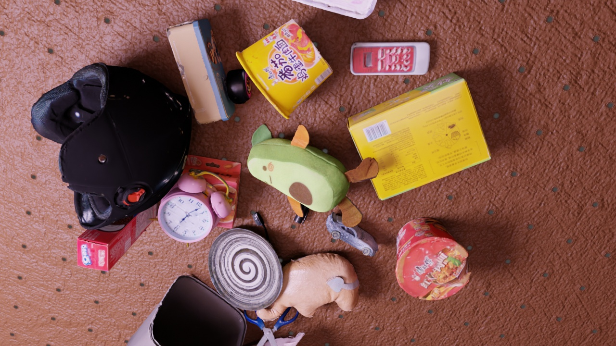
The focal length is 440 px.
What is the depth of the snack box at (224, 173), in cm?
86.5
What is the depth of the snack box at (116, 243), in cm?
81.2
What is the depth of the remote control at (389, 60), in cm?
76.4
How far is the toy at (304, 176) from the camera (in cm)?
79.9
